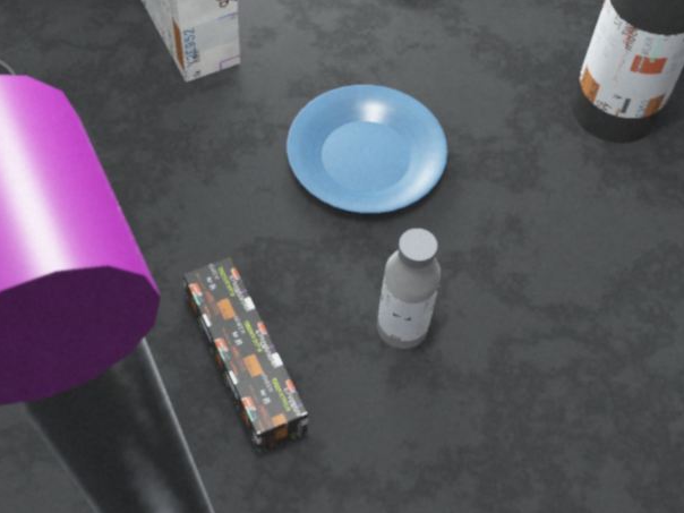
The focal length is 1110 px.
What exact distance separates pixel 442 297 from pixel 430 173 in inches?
5.05

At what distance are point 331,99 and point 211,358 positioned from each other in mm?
303

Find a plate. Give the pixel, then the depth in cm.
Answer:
(367, 148), 110.1 cm

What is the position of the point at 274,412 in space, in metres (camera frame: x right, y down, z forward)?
(-0.055, 0.128, 0.908)

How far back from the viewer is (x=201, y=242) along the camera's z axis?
1039mm

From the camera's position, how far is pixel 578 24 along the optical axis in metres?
1.205

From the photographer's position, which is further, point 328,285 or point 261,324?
point 328,285

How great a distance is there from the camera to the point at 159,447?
355 mm

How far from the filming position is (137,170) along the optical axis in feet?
3.544

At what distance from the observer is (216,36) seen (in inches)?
43.60

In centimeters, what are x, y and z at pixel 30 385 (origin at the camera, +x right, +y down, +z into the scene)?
(-7.4, 3.1, 26.1)

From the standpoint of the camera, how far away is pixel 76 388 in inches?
11.48

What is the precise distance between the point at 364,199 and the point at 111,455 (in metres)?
0.739

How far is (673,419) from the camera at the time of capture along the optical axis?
3.173ft

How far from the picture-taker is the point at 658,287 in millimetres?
1036

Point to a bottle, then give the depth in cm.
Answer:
(409, 290), 90.7 cm

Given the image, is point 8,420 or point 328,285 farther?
point 328,285

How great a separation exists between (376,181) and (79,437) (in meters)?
0.779
